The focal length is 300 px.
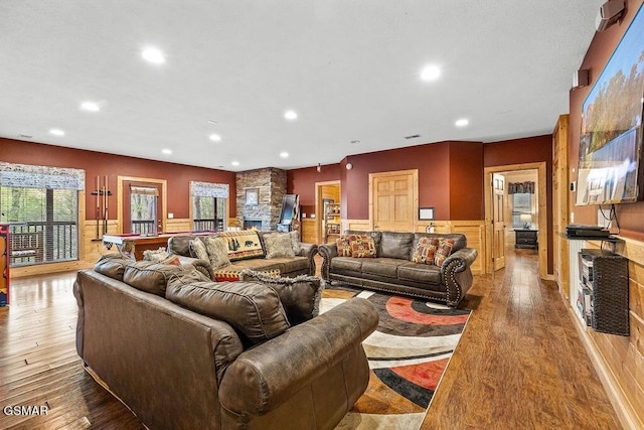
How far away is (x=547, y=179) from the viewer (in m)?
5.13

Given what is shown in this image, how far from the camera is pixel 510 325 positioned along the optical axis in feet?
10.0

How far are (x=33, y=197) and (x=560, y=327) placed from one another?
28.2 feet

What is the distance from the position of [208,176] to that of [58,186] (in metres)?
3.41

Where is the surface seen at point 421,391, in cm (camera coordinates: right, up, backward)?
(66, -117, -196)

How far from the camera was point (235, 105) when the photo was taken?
3.79 metres

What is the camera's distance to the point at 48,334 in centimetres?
288

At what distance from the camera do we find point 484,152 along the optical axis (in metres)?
5.73

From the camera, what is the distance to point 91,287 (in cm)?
206

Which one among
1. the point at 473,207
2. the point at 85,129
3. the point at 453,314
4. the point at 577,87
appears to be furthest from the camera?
the point at 473,207

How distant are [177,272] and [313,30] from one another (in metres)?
1.98

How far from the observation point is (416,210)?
6.00 meters

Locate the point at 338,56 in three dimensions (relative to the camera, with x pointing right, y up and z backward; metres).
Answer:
(0.15, 1.40, -2.64)

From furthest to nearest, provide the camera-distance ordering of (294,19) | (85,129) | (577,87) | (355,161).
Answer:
1. (355,161)
2. (85,129)
3. (577,87)
4. (294,19)

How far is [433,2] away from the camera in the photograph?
197 centimetres

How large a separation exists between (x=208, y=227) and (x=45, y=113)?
17.2 ft

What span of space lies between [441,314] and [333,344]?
252 cm

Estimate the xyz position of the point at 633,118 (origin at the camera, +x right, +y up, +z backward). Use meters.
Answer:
(1.52, 0.47, -1.45)

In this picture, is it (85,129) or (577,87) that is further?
(85,129)

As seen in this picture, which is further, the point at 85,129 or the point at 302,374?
the point at 85,129

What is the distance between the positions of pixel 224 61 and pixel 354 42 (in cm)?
119

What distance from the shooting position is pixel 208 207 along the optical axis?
352 inches

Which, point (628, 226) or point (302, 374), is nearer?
point (302, 374)
